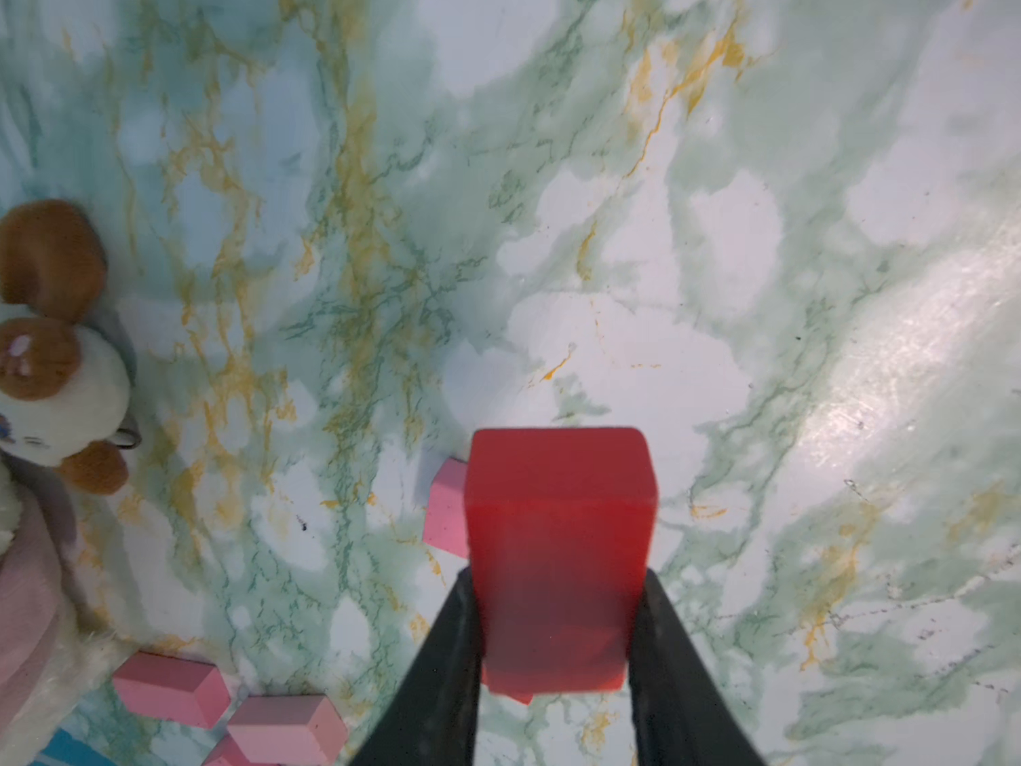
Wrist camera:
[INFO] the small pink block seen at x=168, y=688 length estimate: 64 mm
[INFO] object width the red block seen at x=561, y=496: 30 mm
